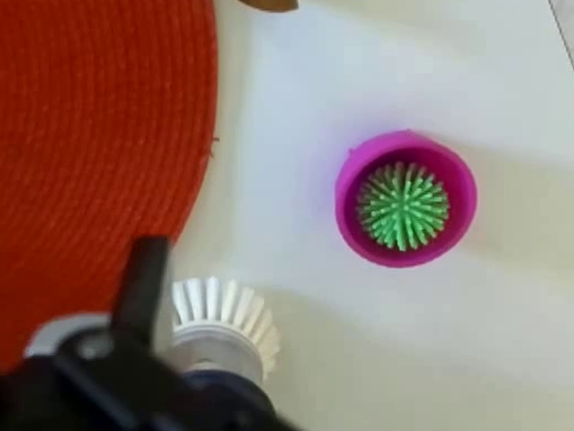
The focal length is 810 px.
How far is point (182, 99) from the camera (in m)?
0.36
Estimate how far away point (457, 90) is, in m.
0.37
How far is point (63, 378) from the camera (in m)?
0.11
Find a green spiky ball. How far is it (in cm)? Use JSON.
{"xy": [402, 200], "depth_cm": 35.5}
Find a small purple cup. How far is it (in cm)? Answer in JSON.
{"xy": [398, 147], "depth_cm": 34.5}
